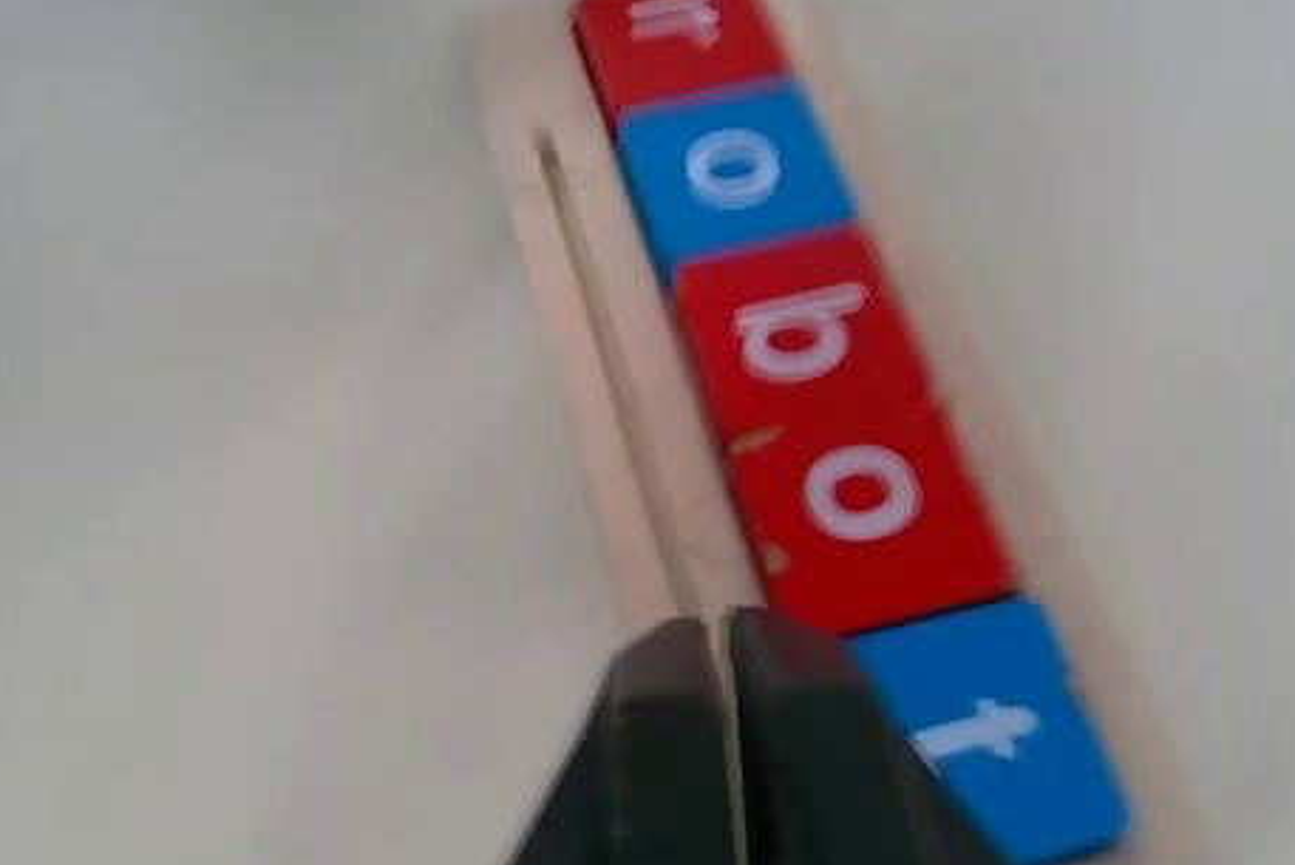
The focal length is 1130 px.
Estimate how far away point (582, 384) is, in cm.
15.1
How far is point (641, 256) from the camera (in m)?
0.156
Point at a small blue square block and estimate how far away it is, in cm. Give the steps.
Location: (729, 168)
Edges: (634, 202), (822, 138)
Size in pixels = √((822 - 634)² + (202 - 138)²) = 199 px
True size ≈ 2.9 cm
Depth = focal length · true size / size in pixels = 1130 · 2.9 / 199 = 16.5 cm
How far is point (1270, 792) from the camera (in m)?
0.133
